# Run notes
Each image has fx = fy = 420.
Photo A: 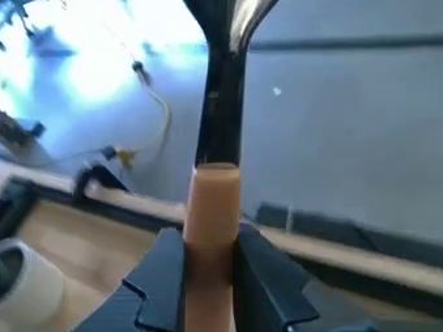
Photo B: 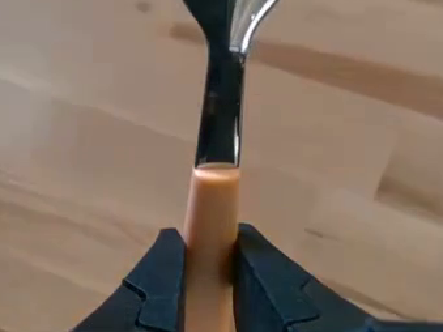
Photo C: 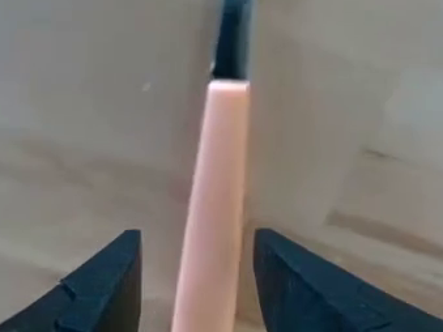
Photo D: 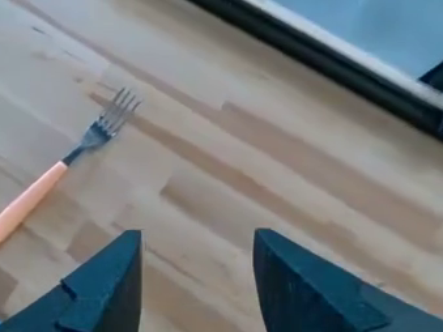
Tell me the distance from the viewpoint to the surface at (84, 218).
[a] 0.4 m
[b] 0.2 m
[a]
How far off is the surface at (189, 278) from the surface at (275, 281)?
0.3 m
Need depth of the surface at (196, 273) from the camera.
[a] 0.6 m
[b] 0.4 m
[b]
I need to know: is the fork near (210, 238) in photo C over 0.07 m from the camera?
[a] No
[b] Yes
[b]
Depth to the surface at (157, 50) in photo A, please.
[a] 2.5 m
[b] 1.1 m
[a]
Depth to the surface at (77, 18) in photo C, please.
0.1 m
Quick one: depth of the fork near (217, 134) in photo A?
0.1 m
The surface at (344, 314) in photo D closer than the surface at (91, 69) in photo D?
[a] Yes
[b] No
[a]
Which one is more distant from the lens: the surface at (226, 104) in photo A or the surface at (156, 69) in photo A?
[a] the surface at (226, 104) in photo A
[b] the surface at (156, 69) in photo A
[b]
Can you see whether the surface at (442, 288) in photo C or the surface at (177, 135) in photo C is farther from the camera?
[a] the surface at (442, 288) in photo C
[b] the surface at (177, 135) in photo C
[a]
